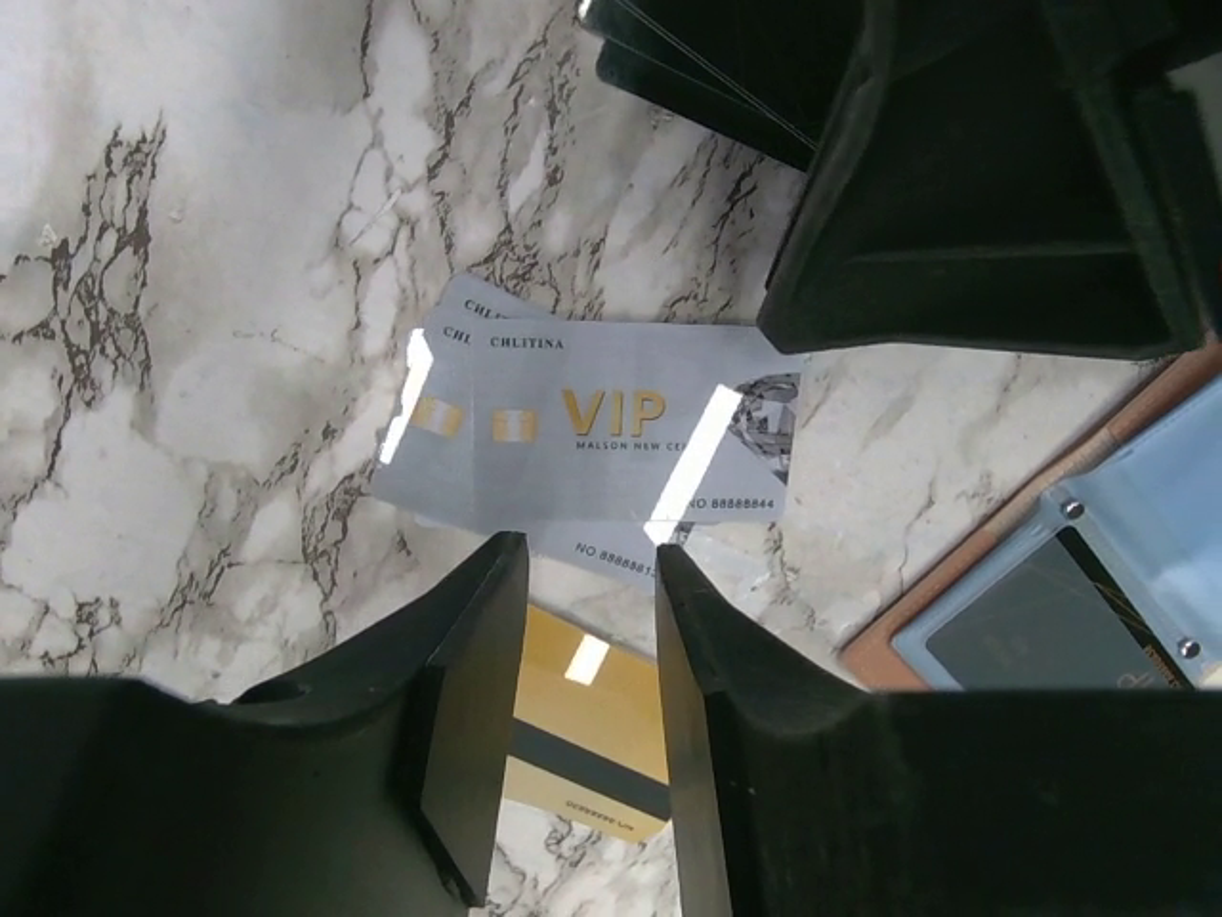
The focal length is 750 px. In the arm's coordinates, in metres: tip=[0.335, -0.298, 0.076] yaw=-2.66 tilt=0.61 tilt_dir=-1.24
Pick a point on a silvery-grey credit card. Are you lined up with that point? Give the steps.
Silvery-grey credit card: at (655, 428)
Where the gripper would land, going straight down: (571, 484)
Error right in the image ≈ 0.022 m
Error up in the image ≈ 0.014 m
Image right, in the arm's axes = (cos(yaw), sin(yaw)) = (cos(-2.66), sin(-2.66)) = (-0.886, -0.463)
Image up, in the arm's axes = (-sin(yaw), cos(yaw)) = (0.463, -0.886)
Move = error right × image right + error up × image up = 0.022 × (-0.886, -0.463) + 0.014 × (0.463, -0.886) = (-0.013, -0.023) m
Target = tip + move = (0.335, -0.298) + (-0.013, -0.023) = (0.322, -0.321) m
Length of the move = √((-0.013)² + (-0.023)²) = 0.026 m
Lined up (within 0.02 m)? 0.026 ≥ 0.02, so no
